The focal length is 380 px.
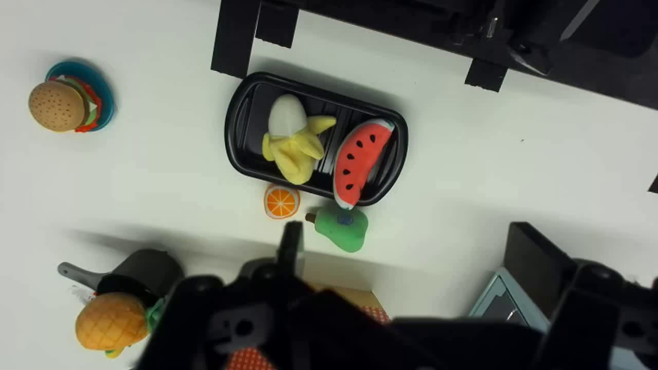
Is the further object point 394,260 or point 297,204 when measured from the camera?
point 394,260

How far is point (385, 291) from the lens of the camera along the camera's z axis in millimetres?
672

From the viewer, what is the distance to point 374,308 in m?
0.616

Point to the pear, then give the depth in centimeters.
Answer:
[347, 234], 55.8 centimeters

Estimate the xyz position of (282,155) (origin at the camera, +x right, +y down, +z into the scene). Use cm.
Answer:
(-6.4, -4.1, 50.8)

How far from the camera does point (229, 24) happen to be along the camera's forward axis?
1.629 ft

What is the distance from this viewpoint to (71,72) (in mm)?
520

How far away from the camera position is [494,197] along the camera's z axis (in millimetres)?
588

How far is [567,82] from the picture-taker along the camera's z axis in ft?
1.664

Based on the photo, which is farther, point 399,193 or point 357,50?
point 399,193

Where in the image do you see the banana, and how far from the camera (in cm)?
(295, 148), 51.2 cm

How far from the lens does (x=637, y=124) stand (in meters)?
0.534

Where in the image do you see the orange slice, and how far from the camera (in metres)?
(281,201), 0.560 metres

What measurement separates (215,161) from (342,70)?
23.5 centimetres

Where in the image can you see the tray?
[329,98]

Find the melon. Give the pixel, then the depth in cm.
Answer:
(360, 160), 52.1 cm

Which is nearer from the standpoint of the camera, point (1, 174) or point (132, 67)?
point (132, 67)

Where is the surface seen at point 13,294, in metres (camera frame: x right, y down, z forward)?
(-0.592, 0.202, 0.705)

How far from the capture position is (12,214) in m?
0.630

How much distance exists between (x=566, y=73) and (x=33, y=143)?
0.774 metres

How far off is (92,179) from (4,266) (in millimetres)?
272

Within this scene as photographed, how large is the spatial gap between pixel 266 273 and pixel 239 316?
15mm
